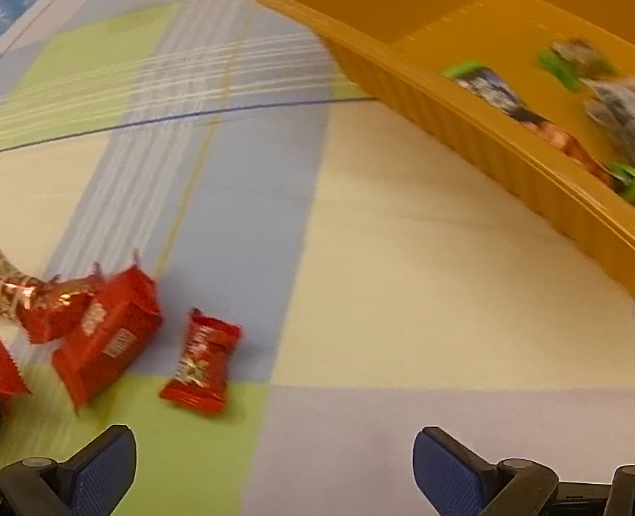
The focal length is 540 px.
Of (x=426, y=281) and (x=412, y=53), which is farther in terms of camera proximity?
(x=412, y=53)

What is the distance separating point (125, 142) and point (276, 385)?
20.5 cm

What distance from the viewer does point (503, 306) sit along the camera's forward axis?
8.26 inches

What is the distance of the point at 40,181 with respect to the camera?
333 millimetres

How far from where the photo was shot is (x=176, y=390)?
20.5cm

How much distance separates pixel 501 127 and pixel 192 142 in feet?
0.638

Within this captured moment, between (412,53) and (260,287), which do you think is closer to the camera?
(260,287)

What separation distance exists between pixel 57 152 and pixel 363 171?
8.62 inches

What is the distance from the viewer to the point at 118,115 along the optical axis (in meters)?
0.354

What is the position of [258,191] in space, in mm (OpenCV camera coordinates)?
(-30, -34, 277)

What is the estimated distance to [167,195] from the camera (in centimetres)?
29.2

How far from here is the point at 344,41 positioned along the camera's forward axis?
22.8 centimetres

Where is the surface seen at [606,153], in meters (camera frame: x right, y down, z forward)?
(0.143, -0.054, 0.241)

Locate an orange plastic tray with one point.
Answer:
(494, 149)

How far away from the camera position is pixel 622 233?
0.145 metres

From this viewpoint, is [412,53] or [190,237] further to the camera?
[412,53]

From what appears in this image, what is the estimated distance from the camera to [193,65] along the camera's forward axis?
0.370 meters

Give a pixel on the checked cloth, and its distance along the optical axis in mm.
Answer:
[421,274], 227 mm

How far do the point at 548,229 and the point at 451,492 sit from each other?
6.04 inches
